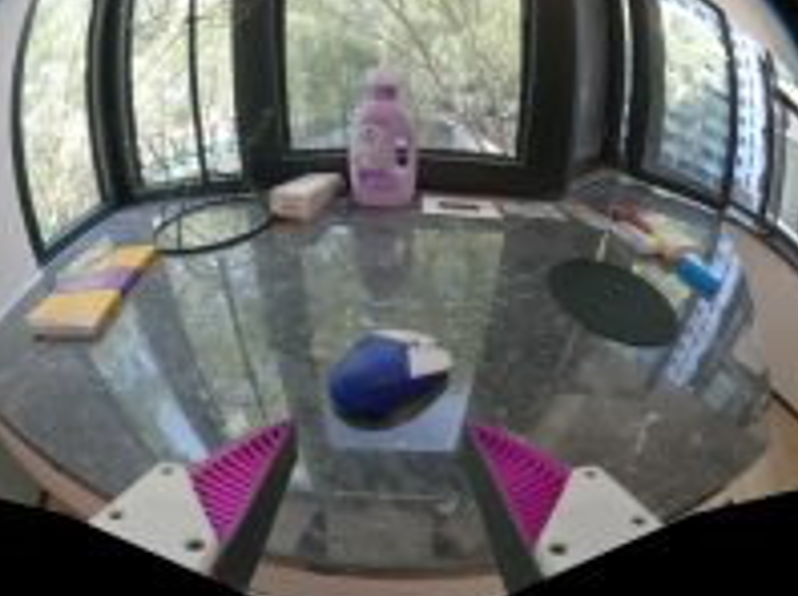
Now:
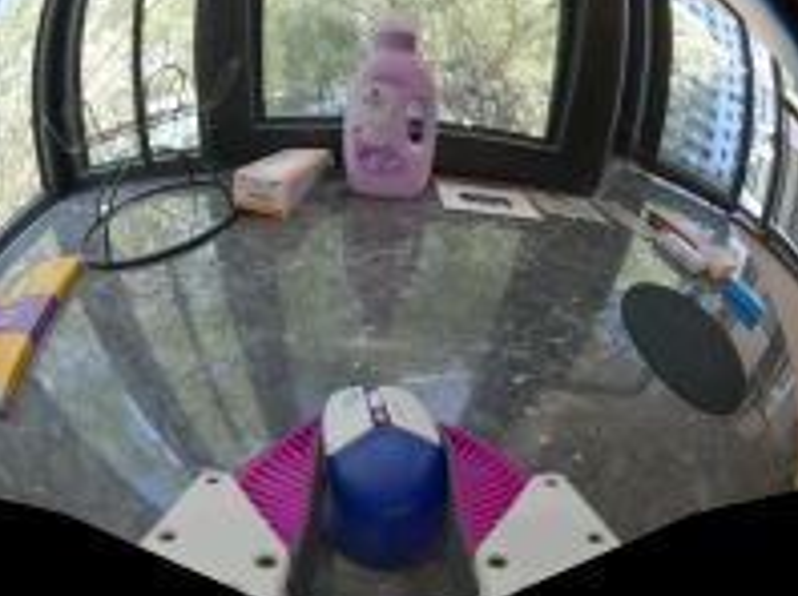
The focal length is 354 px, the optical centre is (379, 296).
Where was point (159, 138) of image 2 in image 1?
[206, 164]
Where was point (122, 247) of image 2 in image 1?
[185, 240]
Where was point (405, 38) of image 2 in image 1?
[388, 89]
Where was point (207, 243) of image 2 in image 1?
[250, 240]
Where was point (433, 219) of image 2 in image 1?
[415, 222]
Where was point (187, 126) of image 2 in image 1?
[229, 155]
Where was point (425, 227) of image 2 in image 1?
[406, 226]
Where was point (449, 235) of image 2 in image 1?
[422, 231]
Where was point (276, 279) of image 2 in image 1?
[300, 257]
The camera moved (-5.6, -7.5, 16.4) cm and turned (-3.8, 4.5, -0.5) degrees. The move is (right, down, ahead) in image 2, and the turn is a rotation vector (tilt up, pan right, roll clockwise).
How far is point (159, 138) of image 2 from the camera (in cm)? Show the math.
Same point in image 1: (206, 164)
Lens distortion: too large to triangulate
Depth ≈ 54.4 cm
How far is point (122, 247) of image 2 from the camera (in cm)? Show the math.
Same point in image 1: (185, 240)
Lens distortion: too large to triangulate
Depth ≈ 36.5 cm
